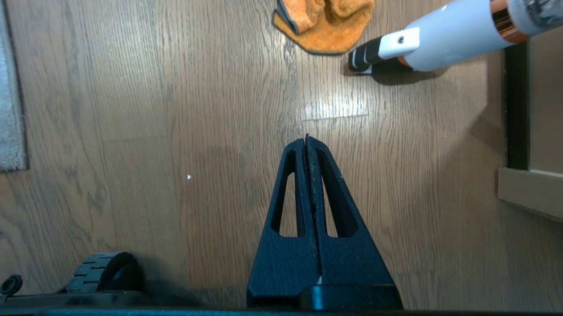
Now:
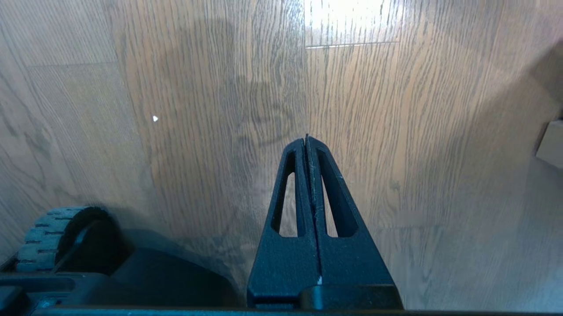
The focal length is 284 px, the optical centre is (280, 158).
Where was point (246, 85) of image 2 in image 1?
[259, 149]
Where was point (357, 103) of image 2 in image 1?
[344, 160]
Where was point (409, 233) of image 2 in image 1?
[408, 279]
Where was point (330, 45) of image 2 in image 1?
[319, 119]
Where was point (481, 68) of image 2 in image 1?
[432, 130]
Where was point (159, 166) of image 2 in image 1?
[187, 217]
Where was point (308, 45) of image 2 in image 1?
[303, 120]
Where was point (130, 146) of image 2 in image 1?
[166, 200]
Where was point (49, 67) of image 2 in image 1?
[118, 141]
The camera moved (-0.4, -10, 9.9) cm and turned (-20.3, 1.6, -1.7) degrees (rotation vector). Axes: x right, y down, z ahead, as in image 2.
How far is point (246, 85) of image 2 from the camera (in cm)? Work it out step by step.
In image 1: (259, 149)
Lens distortion: small
Corrected for the turn = (259, 149) rotated by (20.3, -1.6, 1.7) degrees = (251, 42)
Shift in y = 42 - 85 = -43 px
Pixels from centre = 42 - 158 = -116 px
Depth = (focal length * move down - pixels from centre * move ahead) / shift = (284 * (-10) - (-116) * 9.9) / (-43) = (-2840 - (-1148.4)) / (-43) = -1691.6 / (-43) = 39.3 cm
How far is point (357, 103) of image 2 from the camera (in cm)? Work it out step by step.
In image 1: (344, 160)
Lens distortion: small
Corrected for the turn = (344, 160) rotated by (20.3, -1.6, 1.7) degrees = (341, 58)
Shift in y = 58 - 103 = -45 px
Pixels from centre = 58 - 158 = -100 px
Depth = (focal length * move down - pixels from centre * move ahead) / shift = (284 * (-10) - (-100) * 9.9) / (-45) = (-2840 - (-990)) / (-45) = -1850 / (-45) = 41.1 cm
